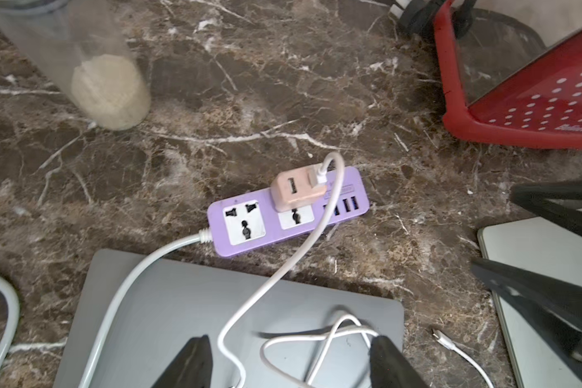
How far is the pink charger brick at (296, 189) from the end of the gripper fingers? 14.2 cm
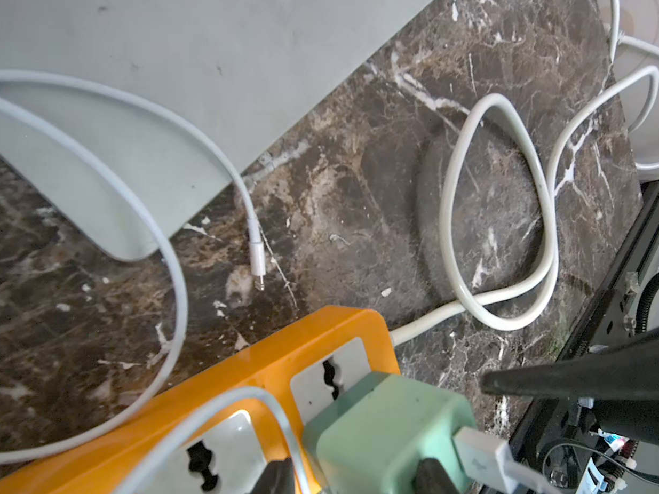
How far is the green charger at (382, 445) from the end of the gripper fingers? 1.2 cm
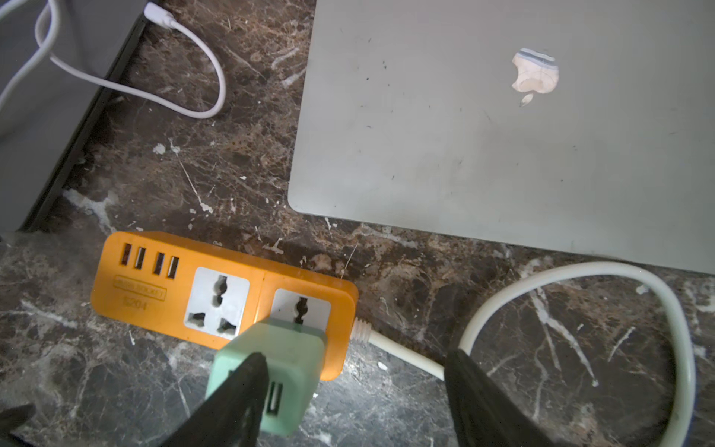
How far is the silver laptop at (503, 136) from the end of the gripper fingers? 15.4 cm
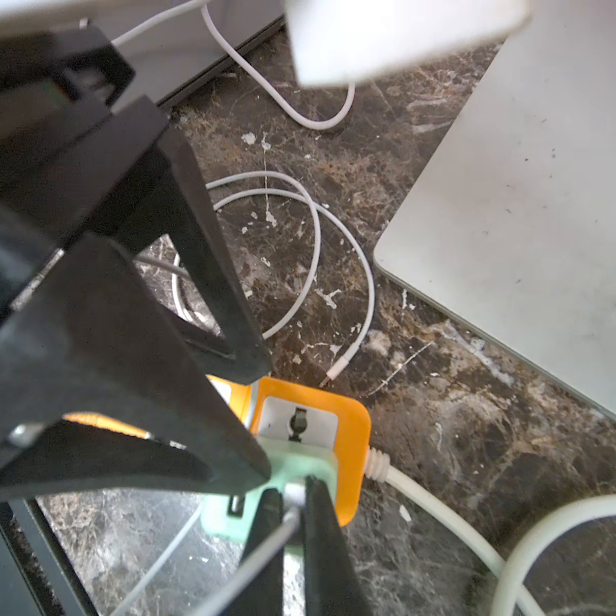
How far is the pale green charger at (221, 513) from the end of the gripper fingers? 2.5 cm
